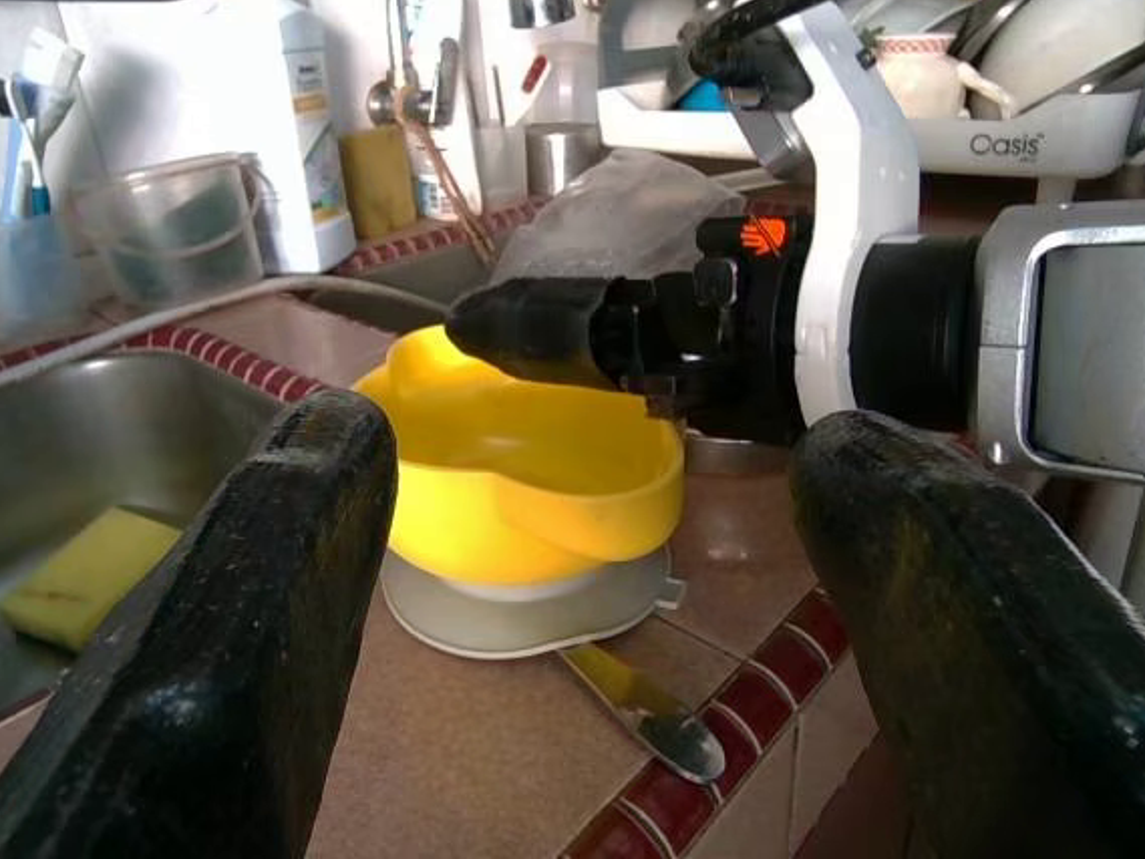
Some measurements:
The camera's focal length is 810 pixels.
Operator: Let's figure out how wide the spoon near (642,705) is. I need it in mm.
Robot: 14 millimetres
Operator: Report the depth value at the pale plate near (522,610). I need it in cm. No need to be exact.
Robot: 24 centimetres
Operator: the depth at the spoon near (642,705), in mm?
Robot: 210 millimetres
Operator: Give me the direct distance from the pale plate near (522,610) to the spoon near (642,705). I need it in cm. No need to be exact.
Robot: 5 centimetres
